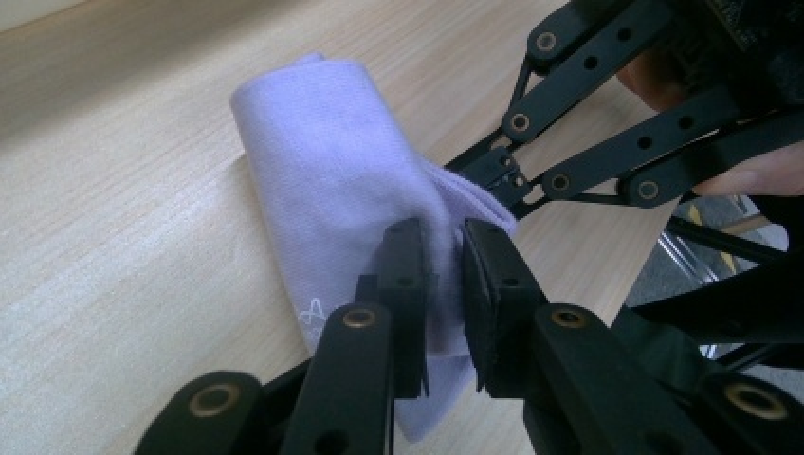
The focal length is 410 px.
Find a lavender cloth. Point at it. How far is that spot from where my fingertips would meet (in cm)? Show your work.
Where the fingertips would meet: at (437, 254), depth: about 11.4 cm
Lavender cloth: at (344, 179), depth: about 8.8 cm
Forward = object depth - fingertip depth = 8.8 - 11.4 = -2.6 cm
Right of the fingertips: about -2.2 cm
Down from the fingertips: about -1.8 cm
Total distance = sqrt(forward^2 + right^2 + down^2) = sqrt((-2.6)^2 + (-2.2)^2 + (-1.8)^2) = 3.9 cm
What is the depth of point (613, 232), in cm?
19.1
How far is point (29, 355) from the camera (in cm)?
10.1
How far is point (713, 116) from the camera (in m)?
0.10
